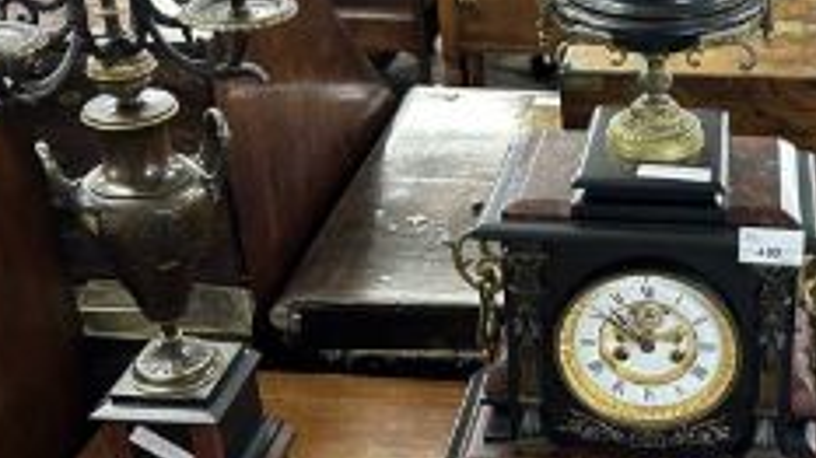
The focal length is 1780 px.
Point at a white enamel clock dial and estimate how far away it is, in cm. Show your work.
Pixel: (649, 347)
Endpoints: (558, 337), (737, 361)
Size in pixels = sqrt((737 - 558)^2 + (361 - 337)^2) = 181 px
Real size: about 10.7 cm
Distance = focal length * real size / size in pixels = 1780 * 10.7 / 181 = 105.2 cm
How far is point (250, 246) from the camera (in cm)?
130.6
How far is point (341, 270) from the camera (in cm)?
137.5
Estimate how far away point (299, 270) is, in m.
1.378
